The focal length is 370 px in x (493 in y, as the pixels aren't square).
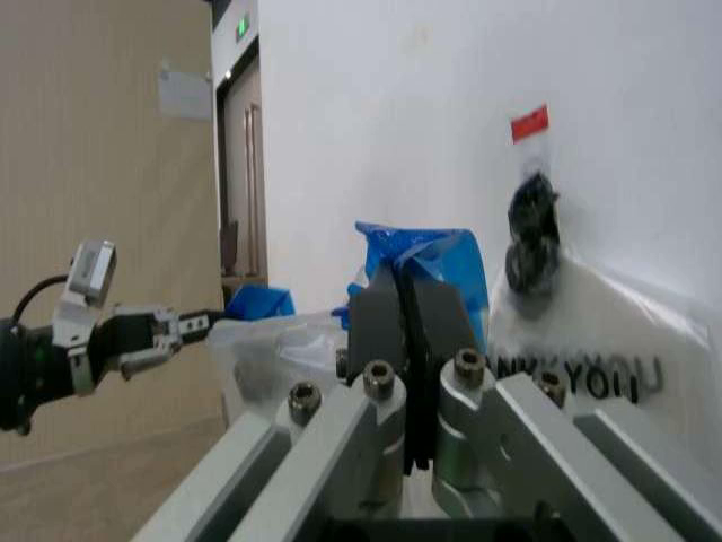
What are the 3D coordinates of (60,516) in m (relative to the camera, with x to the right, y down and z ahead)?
(-1.054, 0.646, 1.283)

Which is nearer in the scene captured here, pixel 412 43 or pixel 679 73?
pixel 679 73

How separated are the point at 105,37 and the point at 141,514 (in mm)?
1816

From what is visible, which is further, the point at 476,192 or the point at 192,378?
the point at 192,378

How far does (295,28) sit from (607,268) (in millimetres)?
859

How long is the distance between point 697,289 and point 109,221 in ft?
7.454

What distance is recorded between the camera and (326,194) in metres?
0.869

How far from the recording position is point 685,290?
38.1 centimetres

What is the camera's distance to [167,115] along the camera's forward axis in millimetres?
2112

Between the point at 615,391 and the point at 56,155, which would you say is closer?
the point at 615,391

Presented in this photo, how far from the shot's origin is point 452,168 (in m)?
0.600

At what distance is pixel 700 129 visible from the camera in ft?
1.224

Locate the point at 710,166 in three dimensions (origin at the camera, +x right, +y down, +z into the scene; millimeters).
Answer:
(360, -82, 367)

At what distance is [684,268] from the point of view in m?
0.381

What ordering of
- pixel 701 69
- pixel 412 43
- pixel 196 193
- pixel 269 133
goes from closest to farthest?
1. pixel 701 69
2. pixel 412 43
3. pixel 269 133
4. pixel 196 193

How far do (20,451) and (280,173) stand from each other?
1646mm

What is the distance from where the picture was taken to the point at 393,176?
0.703m

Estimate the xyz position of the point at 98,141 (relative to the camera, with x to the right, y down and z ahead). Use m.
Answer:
(-1.360, -0.522, 1.902)

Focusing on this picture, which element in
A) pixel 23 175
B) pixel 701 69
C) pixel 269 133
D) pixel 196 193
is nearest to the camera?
pixel 701 69

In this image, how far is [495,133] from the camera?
0.543 m

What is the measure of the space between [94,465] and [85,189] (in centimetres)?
102.4

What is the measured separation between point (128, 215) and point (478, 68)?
6.564ft

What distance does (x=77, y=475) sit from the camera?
1.551 metres
